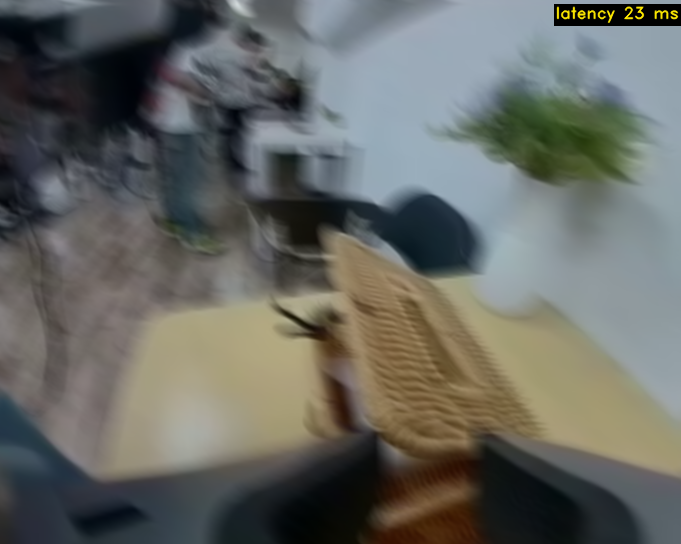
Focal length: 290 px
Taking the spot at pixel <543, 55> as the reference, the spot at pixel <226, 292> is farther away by 139.4 centimeters.
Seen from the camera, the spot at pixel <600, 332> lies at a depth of 29.0 centimeters.
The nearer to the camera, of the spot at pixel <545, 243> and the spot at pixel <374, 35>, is the spot at pixel <545, 243>.
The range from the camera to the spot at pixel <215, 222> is 236.7 centimeters.
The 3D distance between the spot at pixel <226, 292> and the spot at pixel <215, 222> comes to 99.5 centimeters.
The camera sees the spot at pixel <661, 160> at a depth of 19.4 centimeters.
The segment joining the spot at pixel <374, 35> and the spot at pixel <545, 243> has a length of 155.3 centimeters.
